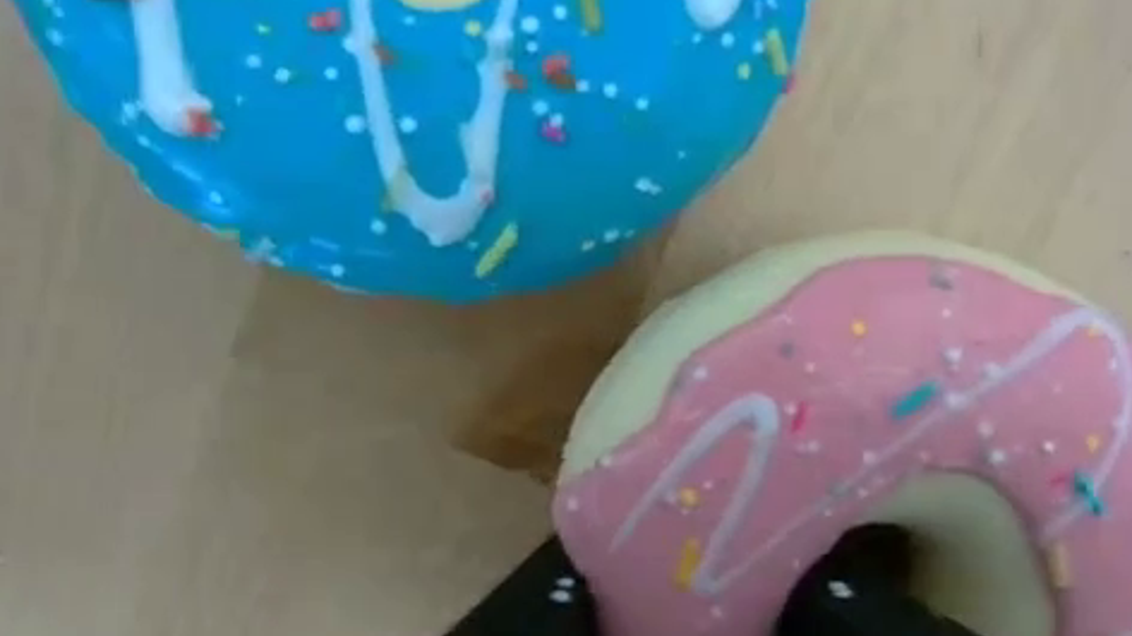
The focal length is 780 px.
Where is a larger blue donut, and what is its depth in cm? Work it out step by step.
Position in the image: (245, 78)
Opposite edges: (106, 140), (751, 140)
Size in pixels = 751 - 106 = 645 px
Physical size ≈ 6.3 cm
Distance = focal length × physical size / size in pixels = 780 × 6.3 / 645 = 7.6 cm
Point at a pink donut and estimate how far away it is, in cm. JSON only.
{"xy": [907, 366], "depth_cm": 7.3}
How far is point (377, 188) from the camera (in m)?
0.073
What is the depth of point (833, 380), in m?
0.073
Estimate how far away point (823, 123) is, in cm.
10.2
